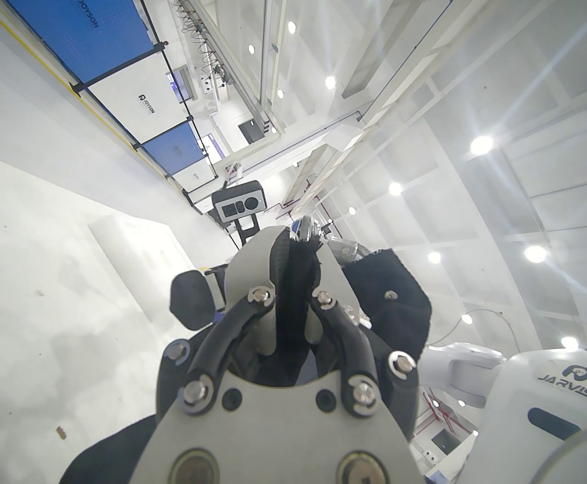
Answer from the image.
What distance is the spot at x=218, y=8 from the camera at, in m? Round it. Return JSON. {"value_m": 4.62}
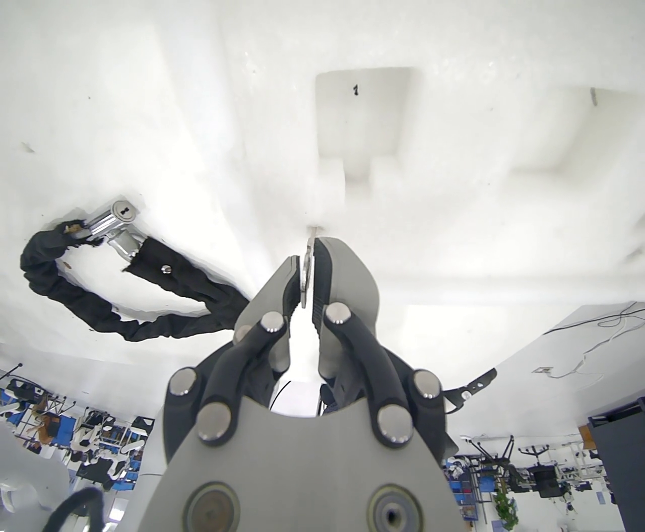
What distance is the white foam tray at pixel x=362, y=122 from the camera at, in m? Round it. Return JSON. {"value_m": 0.12}
